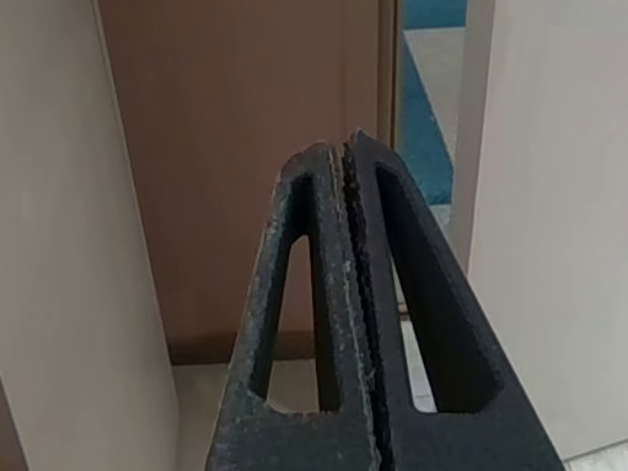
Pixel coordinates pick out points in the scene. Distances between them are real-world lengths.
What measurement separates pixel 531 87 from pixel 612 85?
2.88 inches

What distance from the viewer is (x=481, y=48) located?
626 mm

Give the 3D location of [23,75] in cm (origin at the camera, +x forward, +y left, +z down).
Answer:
(54.2, 20.3, -11.2)

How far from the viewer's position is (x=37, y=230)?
1.808ft

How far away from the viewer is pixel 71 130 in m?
0.649

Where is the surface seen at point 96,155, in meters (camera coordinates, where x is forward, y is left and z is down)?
(0.726, 0.202, -0.074)

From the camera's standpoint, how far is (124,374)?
2.550 ft

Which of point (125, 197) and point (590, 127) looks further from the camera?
point (125, 197)

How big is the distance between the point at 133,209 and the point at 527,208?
1.363 feet

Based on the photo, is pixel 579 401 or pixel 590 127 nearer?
pixel 590 127

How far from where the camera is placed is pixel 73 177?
0.649 metres

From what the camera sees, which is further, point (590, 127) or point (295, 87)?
point (295, 87)

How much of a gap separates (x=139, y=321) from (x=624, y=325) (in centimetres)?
50.7

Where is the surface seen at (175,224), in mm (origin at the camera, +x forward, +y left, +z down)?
(965, 171, -14)

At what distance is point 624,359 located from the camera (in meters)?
0.875

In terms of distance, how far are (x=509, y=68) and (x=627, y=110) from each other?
0.417 ft

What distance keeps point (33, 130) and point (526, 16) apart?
374 mm

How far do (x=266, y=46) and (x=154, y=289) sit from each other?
0.316m

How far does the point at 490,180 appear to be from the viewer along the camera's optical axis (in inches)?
26.94

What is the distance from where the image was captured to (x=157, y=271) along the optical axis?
39.49 inches

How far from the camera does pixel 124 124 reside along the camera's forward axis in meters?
0.862
